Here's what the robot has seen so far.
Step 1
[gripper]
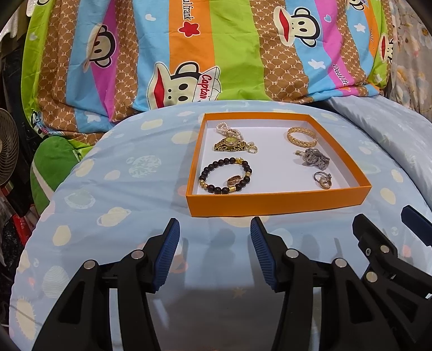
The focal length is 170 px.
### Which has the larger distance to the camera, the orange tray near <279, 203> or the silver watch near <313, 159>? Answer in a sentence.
The silver watch sits farther back.

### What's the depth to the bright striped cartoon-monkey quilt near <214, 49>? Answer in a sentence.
I'd estimate 411 millimetres.

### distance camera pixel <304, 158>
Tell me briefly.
216 millimetres from the camera.

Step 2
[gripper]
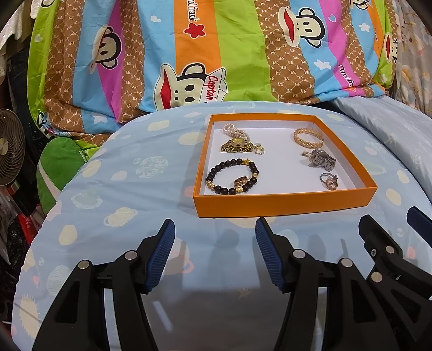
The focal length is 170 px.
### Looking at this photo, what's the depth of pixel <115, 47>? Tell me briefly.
Roughly 423 millimetres.

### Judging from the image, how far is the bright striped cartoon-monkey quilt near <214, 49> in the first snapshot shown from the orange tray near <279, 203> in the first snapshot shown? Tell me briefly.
Somewhere around 478 millimetres.

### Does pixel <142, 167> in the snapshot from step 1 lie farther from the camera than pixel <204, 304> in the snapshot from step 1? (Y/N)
Y.

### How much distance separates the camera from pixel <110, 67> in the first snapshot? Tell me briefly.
Somewhere near 439 millimetres.

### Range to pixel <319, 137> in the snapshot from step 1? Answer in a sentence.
That's 255 millimetres.

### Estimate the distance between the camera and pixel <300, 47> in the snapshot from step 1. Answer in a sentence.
It's 419 millimetres away.

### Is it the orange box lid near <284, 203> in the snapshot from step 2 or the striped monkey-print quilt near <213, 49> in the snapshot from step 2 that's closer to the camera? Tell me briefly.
Going with the orange box lid.

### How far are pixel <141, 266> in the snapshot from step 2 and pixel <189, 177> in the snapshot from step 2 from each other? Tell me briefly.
Close to 156 millimetres.

